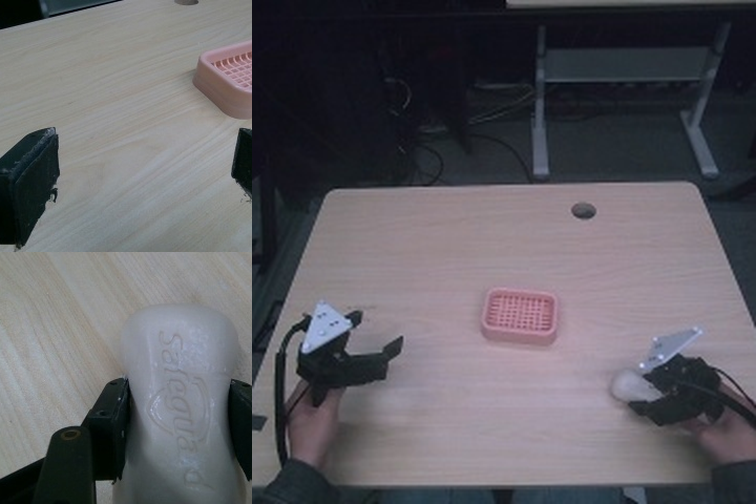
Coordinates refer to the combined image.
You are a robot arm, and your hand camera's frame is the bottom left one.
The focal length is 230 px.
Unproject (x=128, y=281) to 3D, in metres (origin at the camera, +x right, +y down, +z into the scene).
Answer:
(0.002, -0.054, 0.128)

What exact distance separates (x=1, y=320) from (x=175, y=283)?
9.6 centimetres

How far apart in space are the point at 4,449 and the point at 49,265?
0.330 feet

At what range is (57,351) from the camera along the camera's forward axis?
124 millimetres

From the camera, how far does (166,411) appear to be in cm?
7.5

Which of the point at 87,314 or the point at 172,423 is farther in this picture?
the point at 87,314

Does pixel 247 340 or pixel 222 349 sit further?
pixel 247 340

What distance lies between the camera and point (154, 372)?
0.079 metres

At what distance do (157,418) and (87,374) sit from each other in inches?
2.18

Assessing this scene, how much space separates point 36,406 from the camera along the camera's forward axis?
119mm

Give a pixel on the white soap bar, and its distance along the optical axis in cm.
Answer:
(179, 389), 7.6 cm

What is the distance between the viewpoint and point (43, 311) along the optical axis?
0.422ft

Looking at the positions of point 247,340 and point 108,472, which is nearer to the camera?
point 108,472

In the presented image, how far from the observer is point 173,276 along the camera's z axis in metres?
0.126

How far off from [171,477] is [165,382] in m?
0.030

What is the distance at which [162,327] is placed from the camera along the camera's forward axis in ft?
0.266

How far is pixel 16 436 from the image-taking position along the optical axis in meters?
0.117

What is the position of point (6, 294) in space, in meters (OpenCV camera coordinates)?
(-0.064, -0.046, 0.133)
